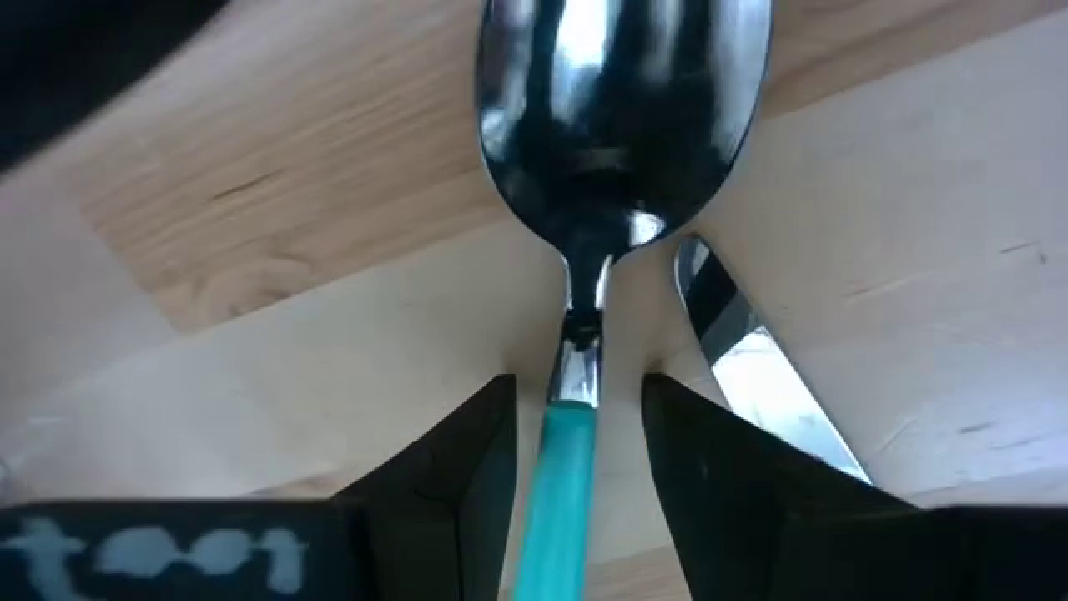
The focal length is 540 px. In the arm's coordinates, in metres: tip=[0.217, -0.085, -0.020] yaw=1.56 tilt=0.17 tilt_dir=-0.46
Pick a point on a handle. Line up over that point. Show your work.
Handle: at (564, 459)
Going straight down, the gripper lands at: (587, 400)
Offset right in the image ≈ -0.004 m
Offset up in the image ≈ -0.006 m
Image right, in the arm's axes = (cos(yaw), sin(yaw)) = (cos(1.56), sin(1.56)) = (0.011, 1.000)
Image up, in the arm's axes = (-sin(yaw), cos(yaw)) = (-1.000, 0.011)
Move = offset right × image right + offset up × image up = -0.004 × (0.011, 1.000) + (-0.006) × (-1.000, 0.011) = (0.006, -0.004) m
Goal = tip + move = (0.217, -0.085) + (0.006, -0.004) = (0.223, -0.089) m
Length of the move = √(0.006² + (-0.004)²) = 0.007 m
Already lined up (within 0.02 m)? 0.007 < 0.02, so yes
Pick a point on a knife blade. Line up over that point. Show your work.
Knife blade: at (733, 361)
Going straight down, the gripper lands at: (587, 400)
Offset right in the image ≈ 0.027 m
Offset up in the image ≈ 0.010 m
Image right, in the arm's axes = (cos(yaw), sin(yaw)) = (cos(1.56), sin(1.56)) = (0.011, 1.000)
Image up, in the arm's axes = (-sin(yaw), cos(yaw)) = (-1.000, 0.011)
Move = offset right × image right + offset up × image up = 0.027 × (0.011, 1.000) + 0.010 × (-1.000, 0.011) = (-0.010, 0.027) m
Goal = tip + move = (0.217, -0.085) + (-0.010, 0.027) = (0.207, -0.058) m
Length of the move = √((-0.010)² + 0.027²) = 0.029 m
Already lined up (within 0.02 m)? 0.029 ≥ 0.02, so no
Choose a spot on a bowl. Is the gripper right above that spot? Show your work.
Bowl: at (618, 101)
Going straight down, the gripper lands at: (587, 400)
Offset right in the image ≈ 0.002 m
Offset up in the image ≈ 0.058 m
Image right, in the arm's axes = (cos(yaw), sin(yaw)) = (cos(1.56), sin(1.56)) = (0.011, 1.000)
Image up, in the arm's axes = (-sin(yaw), cos(yaw)) = (-1.000, 0.011)
Move = offset right × image right + offset up × image up = 0.002 × (0.011, 1.000) + 0.058 × (-1.000, 0.011) = (-0.058, 0.003) m
Goal = tip + move = (0.217, -0.085) + (-0.058, 0.003) = (0.159, -0.082) m
Length of the move = √((-0.058)² + 0.003²) = 0.058 m
Lined up (within 0.02 m)? 0.058 ≥ 0.02, so no
